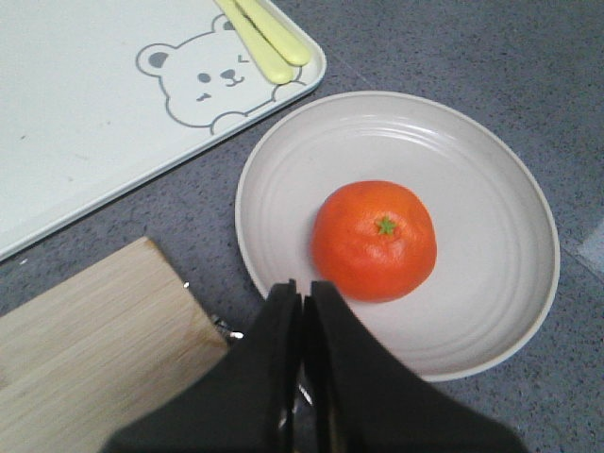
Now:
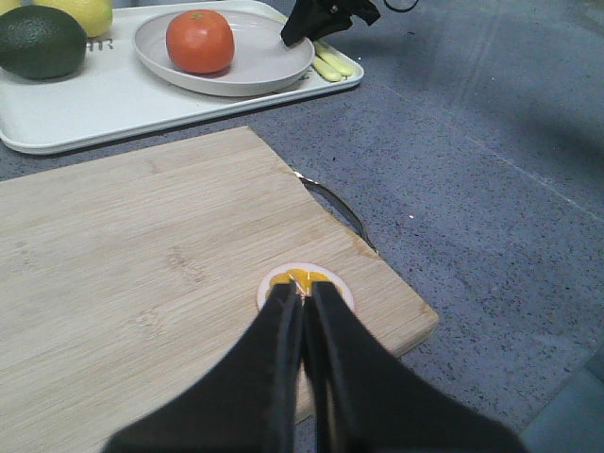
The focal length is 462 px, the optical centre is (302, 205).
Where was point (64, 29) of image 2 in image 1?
out of view
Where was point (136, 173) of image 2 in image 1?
out of view
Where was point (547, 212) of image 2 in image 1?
[586, 328]
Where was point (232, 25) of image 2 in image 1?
out of view
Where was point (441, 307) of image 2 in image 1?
out of view
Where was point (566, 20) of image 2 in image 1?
out of view
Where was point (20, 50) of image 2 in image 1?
out of view
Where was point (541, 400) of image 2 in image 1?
out of view
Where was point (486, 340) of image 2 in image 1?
out of view
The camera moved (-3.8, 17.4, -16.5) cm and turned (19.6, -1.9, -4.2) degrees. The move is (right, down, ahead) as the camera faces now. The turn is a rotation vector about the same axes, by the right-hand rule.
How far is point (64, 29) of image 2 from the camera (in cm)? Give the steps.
In image 1: out of view, so can't triangulate
Depth ≈ 43.2 cm
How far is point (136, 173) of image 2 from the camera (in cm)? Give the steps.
In image 1: out of view, so can't triangulate
Depth ≈ 35.0 cm
